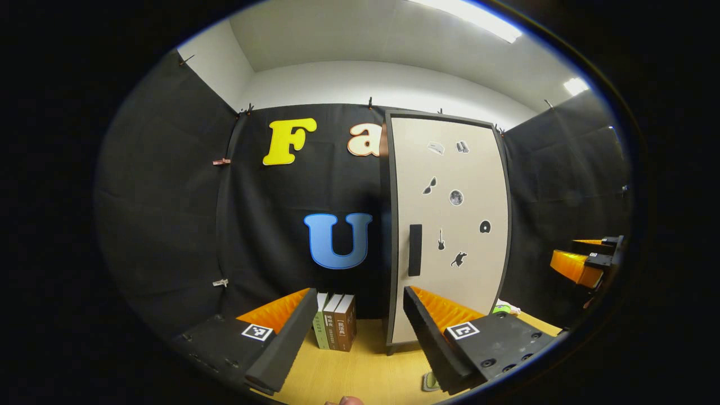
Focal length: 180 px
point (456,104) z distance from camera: 98.6 cm.
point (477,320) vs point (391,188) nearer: Point (477,320).
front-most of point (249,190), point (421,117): Point (421,117).
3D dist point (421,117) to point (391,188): 27.4 cm.
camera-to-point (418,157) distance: 44.8 cm.
